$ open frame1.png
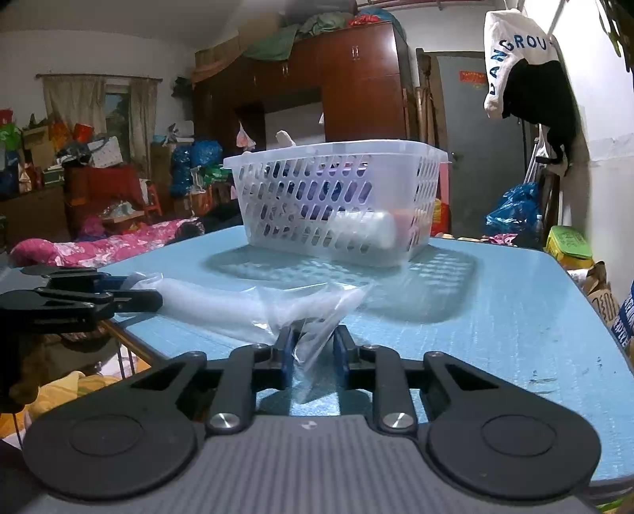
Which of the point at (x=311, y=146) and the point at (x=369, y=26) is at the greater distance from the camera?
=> Of the point at (x=311, y=146) and the point at (x=369, y=26), the one sitting further away is the point at (x=369, y=26).
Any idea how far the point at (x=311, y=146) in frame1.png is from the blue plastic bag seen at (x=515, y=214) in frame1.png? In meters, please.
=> Going straight from the point at (x=311, y=146) in frame1.png to the blue plastic bag seen at (x=515, y=214) in frame1.png covers 1.45 m.
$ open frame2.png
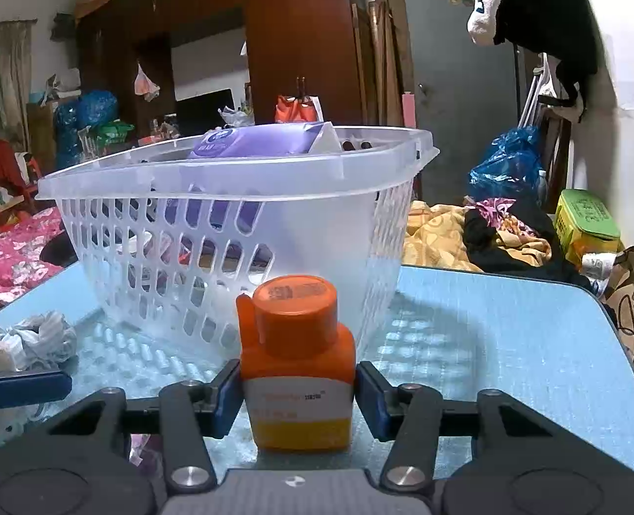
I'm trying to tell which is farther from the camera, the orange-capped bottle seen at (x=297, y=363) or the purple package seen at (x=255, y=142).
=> Of the pair the orange-capped bottle seen at (x=297, y=363) and the purple package seen at (x=255, y=142), the one farther out is the purple package.
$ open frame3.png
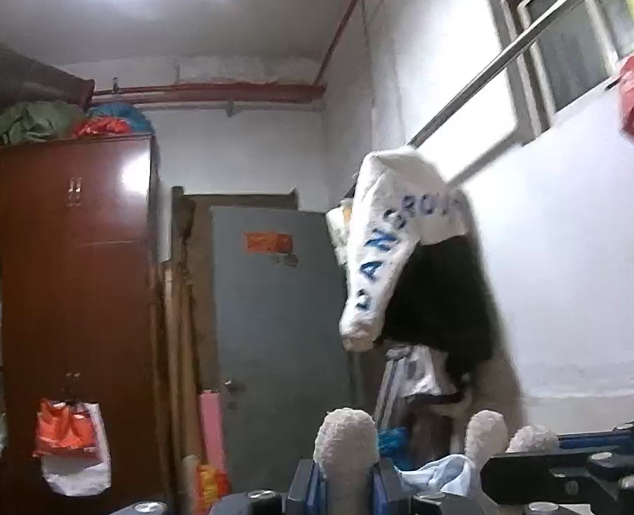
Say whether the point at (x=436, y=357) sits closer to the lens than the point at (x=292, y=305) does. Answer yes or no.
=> yes
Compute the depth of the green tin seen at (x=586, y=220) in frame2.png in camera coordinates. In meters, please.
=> Measured from the camera, the green tin seen at (x=586, y=220) in frame2.png is 0.84 m away.
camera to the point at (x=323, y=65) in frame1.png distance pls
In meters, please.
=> The distance from the camera to the point at (x=323, y=65) in frame1.png comes out to 2.35 m.
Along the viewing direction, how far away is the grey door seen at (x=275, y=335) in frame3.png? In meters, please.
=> The distance from the camera to the grey door seen at (x=275, y=335) in frame3.png is 2.76 m.
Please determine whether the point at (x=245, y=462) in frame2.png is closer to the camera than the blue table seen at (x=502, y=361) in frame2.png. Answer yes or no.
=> yes
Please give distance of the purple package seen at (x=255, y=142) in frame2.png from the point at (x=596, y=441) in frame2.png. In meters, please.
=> In the real scene, the purple package seen at (x=255, y=142) in frame2.png and the point at (x=596, y=441) in frame2.png are separated by 0.30 m, point to point.
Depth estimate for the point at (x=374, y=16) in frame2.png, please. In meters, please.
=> From the lens, the point at (x=374, y=16) in frame2.png is about 2.26 m away.
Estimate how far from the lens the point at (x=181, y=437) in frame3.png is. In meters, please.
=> The point at (x=181, y=437) in frame3.png is at a depth of 2.48 m.
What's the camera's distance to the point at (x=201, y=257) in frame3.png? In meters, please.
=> The distance from the camera to the point at (x=201, y=257) in frame3.png comes out to 2.87 m.
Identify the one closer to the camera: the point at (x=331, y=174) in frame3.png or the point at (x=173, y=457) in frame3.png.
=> The nearer to the camera, of the point at (x=331, y=174) in frame3.png and the point at (x=173, y=457) in frame3.png, is the point at (x=173, y=457) in frame3.png.
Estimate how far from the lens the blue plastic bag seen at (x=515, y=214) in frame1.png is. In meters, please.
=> The blue plastic bag seen at (x=515, y=214) in frame1.png has a depth from the camera of 1.27 m.
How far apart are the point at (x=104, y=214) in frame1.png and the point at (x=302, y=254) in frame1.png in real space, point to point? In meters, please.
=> A straight line from the point at (x=104, y=214) in frame1.png to the point at (x=302, y=254) in frame1.png would be 2.98 m long.
